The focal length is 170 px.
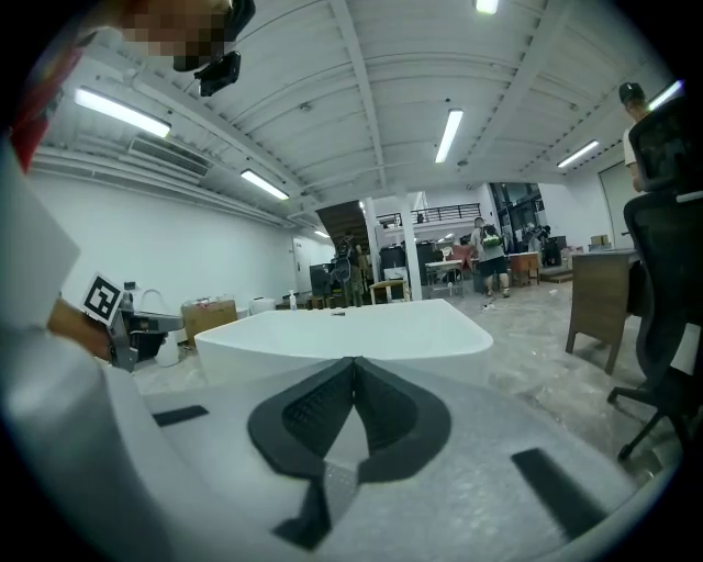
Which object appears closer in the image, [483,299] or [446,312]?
[446,312]

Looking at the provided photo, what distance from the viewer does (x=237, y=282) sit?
3.328m

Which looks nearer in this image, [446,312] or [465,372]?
[465,372]

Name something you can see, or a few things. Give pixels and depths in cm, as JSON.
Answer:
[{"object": "hall", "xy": [483, 254], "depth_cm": 276.0}]

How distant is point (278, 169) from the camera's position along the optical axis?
244.3cm

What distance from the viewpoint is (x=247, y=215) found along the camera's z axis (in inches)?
139.45

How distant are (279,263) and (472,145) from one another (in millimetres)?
5524

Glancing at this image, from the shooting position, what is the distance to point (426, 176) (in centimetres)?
344.7

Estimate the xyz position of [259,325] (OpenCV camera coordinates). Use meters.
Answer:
(-0.785, 0.412, 1.255)

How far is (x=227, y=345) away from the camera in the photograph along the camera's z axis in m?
0.634

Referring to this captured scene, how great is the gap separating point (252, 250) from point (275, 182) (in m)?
1.781

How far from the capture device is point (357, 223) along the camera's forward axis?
472.8cm

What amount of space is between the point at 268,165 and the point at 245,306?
9.920 ft

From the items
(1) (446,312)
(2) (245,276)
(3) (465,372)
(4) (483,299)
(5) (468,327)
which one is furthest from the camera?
(2) (245,276)

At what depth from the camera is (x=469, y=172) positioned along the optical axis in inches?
123.42

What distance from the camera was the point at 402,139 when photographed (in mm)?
2269

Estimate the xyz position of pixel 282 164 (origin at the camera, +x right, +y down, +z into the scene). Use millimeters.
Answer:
(-1279, -2032, 2539)

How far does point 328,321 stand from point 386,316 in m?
0.415
